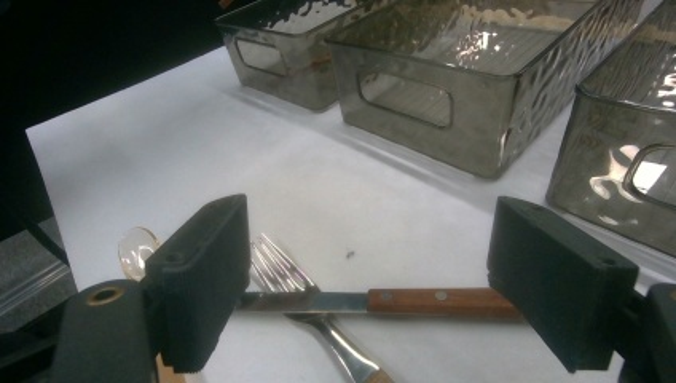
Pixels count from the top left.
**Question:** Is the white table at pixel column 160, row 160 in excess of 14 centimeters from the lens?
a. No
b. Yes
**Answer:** b. Yes

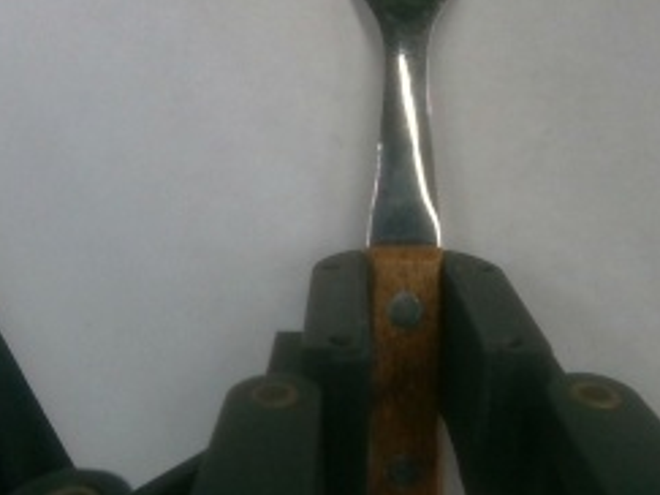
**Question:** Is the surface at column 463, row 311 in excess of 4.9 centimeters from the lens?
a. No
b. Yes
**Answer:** b. Yes

